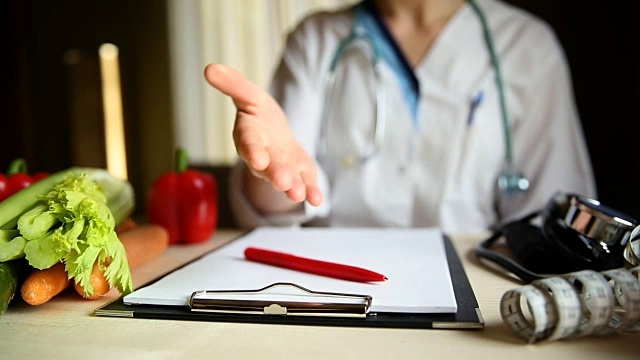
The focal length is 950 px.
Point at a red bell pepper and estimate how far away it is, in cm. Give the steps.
Pixel: (184, 203)
Opposite edges: (177, 150), (192, 243)
Span in the image = √((192 − 177)² + (243 − 150)²) = 94 px
True span ≈ 9.1 cm
Distance from the camera = focal length × true span ÷ span in the image = 950 × 9.1 ÷ 94 = 92.0 cm
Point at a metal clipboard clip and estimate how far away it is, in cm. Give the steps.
Pixel: (279, 306)
Opposite edges: (189, 300), (369, 306)
Span in the image = √((369 − 189)² + (306 − 300)²) = 180 px
True span ≈ 11.7 cm
Distance from the camera = focal length × true span ÷ span in the image = 950 × 11.7 ÷ 180 = 61.8 cm
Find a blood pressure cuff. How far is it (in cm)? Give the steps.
Pixel: (562, 239)
Opposite edges: (476, 253), (636, 225)
Span in the image = √((636 − 476)² + (253 − 225)²) = 162 px
True span ≈ 12.2 cm
Distance from the camera = focal length × true span ÷ span in the image = 950 × 12.2 ÷ 162 = 71.5 cm
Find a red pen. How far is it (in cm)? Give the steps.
Pixel: (312, 265)
Opposite edges: (244, 252), (386, 279)
Span in the image = √((386 − 244)² + (279 − 252)²) = 145 px
True span ≈ 10.5 cm
Distance from the camera = focal length × true span ÷ span in the image = 950 × 10.5 ÷ 145 = 68.8 cm
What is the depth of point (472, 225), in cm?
107.2
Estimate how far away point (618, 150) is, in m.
1.228
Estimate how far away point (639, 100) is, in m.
1.190
